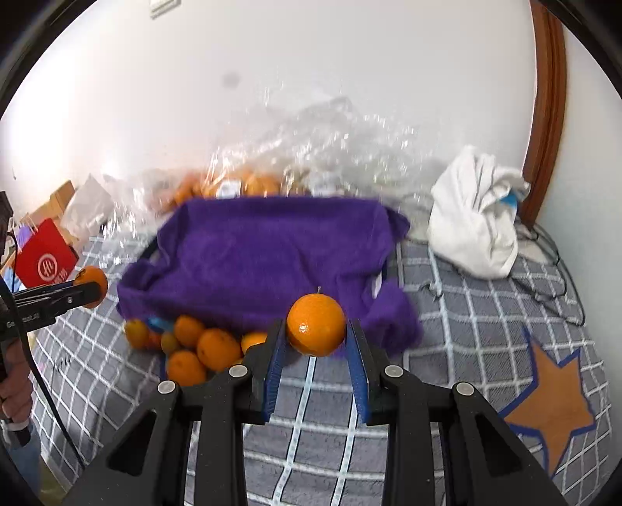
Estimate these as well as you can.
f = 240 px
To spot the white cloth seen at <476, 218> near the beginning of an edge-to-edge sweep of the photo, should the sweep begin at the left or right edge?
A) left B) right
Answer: B
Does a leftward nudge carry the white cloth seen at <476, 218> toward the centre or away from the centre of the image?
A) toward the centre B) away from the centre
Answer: A
